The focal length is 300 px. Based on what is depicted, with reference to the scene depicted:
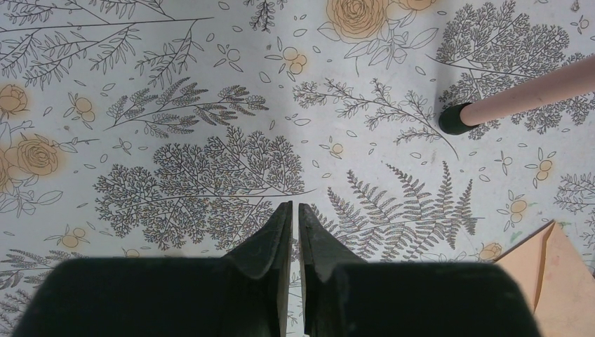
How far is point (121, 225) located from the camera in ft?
0.746

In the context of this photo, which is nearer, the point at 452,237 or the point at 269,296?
the point at 269,296

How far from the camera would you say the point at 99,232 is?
0.228m

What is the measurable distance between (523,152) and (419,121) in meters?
0.087

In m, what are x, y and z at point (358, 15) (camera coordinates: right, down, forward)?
(0.038, -0.100, 0.192)

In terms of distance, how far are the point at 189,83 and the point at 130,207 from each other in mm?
103

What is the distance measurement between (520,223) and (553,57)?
0.417ft

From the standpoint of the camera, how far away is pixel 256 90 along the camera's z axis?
203 millimetres

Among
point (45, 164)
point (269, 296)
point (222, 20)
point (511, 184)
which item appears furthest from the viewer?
point (511, 184)

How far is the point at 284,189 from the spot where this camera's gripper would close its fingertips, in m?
0.077

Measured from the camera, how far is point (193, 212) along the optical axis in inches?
8.94

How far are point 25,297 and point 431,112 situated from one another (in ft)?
1.140

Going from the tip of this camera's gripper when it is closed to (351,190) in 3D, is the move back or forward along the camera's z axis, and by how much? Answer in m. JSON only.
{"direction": "forward", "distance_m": 0.079}

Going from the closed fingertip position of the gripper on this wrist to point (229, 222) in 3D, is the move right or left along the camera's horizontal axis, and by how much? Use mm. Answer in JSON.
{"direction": "left", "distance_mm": 51}

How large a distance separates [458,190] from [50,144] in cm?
29.9

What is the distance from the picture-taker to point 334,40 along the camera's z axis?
0.643ft

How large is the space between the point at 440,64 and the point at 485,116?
54 mm

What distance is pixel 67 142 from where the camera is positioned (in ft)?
0.679

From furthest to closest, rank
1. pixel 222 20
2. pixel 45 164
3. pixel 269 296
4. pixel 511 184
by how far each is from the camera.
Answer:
1. pixel 511 184
2. pixel 45 164
3. pixel 222 20
4. pixel 269 296

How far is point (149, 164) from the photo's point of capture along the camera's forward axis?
21.5cm

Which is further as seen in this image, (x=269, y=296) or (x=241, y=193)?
(x=241, y=193)

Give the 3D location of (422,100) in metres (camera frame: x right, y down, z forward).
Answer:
(0.086, -0.050, 0.211)

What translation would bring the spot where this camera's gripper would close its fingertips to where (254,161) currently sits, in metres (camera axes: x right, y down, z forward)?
(-0.030, -0.026, 0.068)

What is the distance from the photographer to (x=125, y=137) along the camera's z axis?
208 mm

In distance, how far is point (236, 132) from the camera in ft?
0.692

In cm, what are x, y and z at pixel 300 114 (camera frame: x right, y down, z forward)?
(0.1, -3.9, 20.9)
